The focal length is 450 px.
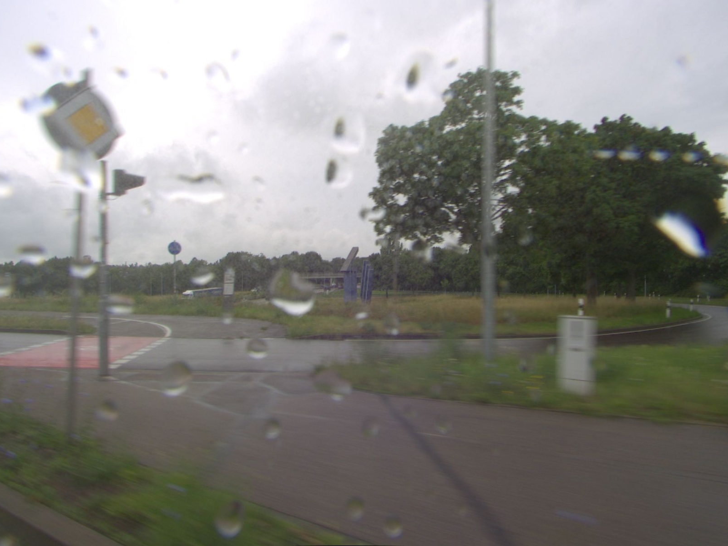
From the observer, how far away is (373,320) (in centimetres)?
1802

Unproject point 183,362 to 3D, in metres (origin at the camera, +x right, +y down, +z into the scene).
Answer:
(-3.76, 1.80, 9.10)

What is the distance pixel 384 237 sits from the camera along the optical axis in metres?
19.8

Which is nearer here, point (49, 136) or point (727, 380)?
point (49, 136)

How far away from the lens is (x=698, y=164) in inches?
1021

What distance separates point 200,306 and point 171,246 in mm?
3012

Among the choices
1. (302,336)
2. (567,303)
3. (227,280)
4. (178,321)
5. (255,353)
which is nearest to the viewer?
(255,353)

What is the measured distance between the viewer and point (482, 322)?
744 inches

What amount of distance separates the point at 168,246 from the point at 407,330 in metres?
11.9

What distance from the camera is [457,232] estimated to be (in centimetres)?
2176

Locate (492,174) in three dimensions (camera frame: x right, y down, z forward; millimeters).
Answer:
(2108, -1551, 7486)

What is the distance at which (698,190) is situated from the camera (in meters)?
23.0

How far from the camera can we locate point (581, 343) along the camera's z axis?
5322 millimetres

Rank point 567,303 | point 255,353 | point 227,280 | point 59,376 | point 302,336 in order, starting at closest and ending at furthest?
point 59,376, point 255,353, point 302,336, point 227,280, point 567,303

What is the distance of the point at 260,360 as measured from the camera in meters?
9.75

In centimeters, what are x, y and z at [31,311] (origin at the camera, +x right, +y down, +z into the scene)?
(-1547, 172, 2014)

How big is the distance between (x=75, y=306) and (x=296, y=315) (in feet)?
38.6

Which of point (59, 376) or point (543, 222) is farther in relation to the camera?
point (543, 222)

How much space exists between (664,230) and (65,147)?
3163 cm

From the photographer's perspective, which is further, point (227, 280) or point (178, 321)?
point (227, 280)

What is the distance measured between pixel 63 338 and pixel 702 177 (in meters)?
28.0

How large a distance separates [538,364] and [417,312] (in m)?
11.8

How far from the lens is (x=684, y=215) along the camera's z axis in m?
24.1
